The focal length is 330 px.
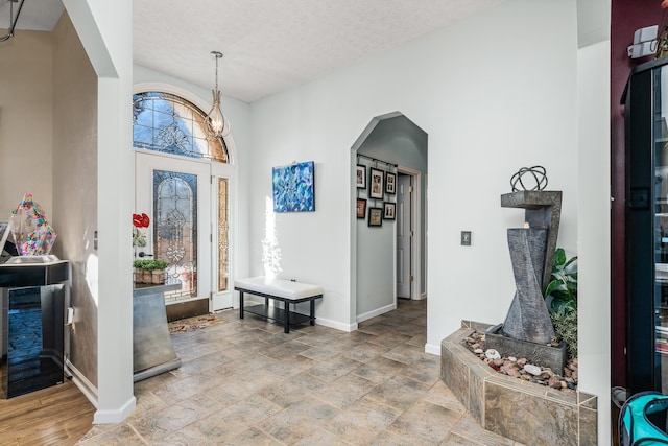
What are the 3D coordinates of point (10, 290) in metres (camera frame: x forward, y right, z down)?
(2.47, -2.39, 0.50)

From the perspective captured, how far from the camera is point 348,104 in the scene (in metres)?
3.99

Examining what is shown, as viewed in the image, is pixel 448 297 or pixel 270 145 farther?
pixel 270 145

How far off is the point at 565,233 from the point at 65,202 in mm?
4065

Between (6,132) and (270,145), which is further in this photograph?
(270,145)

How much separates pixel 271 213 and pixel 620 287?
393 centimetres

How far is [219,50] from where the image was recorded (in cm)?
364

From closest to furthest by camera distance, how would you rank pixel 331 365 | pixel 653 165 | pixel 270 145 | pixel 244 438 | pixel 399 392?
1. pixel 653 165
2. pixel 244 438
3. pixel 399 392
4. pixel 331 365
5. pixel 270 145

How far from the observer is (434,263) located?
3.28 meters

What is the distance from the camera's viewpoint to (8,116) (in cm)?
304

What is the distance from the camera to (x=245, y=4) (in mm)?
2855

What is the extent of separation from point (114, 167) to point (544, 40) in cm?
332

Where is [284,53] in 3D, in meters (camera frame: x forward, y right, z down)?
(3.69, -0.55, -1.87)

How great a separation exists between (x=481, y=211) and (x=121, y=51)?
2.98m

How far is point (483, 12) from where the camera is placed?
2.96 meters

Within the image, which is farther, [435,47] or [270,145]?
[270,145]

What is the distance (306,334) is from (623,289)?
9.49ft

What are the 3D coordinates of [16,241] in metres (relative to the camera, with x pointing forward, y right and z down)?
(2.71, -2.58, 0.15)

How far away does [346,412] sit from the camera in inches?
89.0

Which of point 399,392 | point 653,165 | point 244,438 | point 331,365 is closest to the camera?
point 653,165

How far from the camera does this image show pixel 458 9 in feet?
9.63

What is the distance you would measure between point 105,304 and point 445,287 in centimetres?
274

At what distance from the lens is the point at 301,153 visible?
4520 mm
